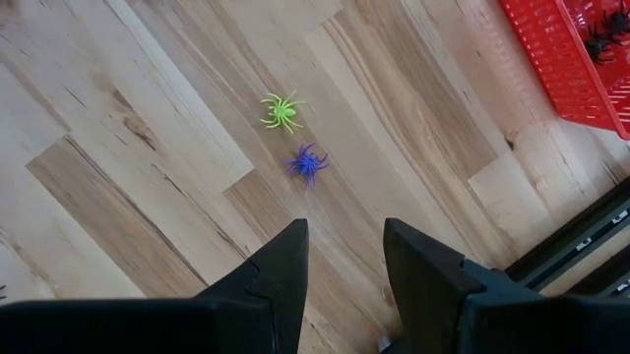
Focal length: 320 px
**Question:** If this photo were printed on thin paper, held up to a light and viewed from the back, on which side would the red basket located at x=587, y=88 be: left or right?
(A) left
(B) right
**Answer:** A

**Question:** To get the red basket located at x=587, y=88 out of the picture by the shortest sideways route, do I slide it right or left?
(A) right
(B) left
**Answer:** A

